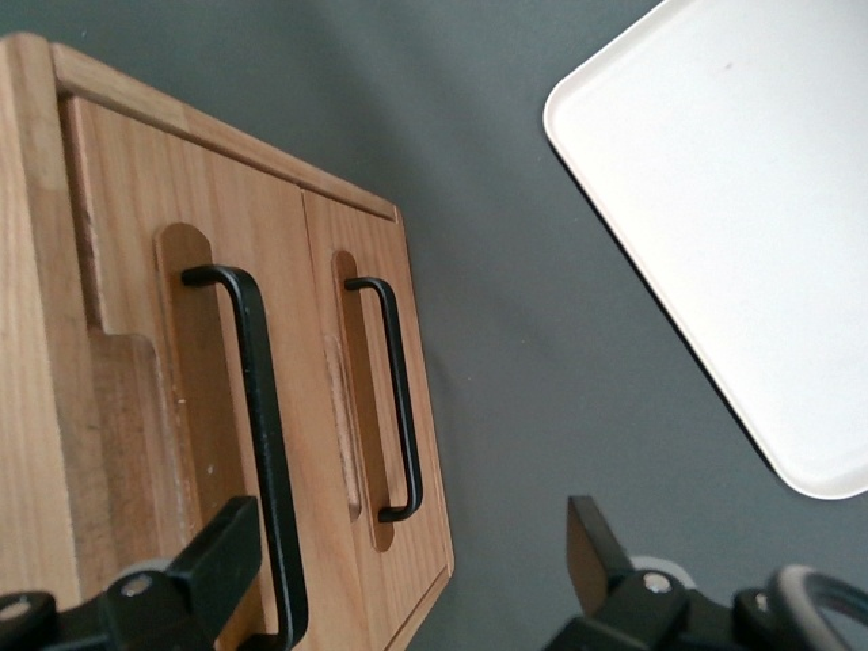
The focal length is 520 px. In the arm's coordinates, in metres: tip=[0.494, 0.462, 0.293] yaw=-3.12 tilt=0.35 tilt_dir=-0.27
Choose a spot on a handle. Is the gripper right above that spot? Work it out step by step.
Handle: at (389, 514)
Spot straight below the gripper: (550, 374)
Gap right in the image ≈ -0.092 m
Gap up in the image ≈ -0.081 m
Image right, in the arm's axes = (cos(yaw), sin(yaw)) = (cos(-3.12), sin(-3.12)) = (-1.000, -0.022)
Image up, in the arm's axes = (-sin(yaw), cos(yaw)) = (0.022, -1.000)
Move = gap right × image right + gap up × image up = -0.092 × (-1.000, -0.022) + (-0.081) × (0.022, -1.000) = (0.090, 0.083) m
New position = tip + move = (0.494, 0.462) + (0.090, 0.083) = (0.584, 0.545) m
Length of the move = √(0.090² + 0.083²) = 0.122 m
Lined up (within 0.02 m)? 0.122 ≥ 0.02, so no
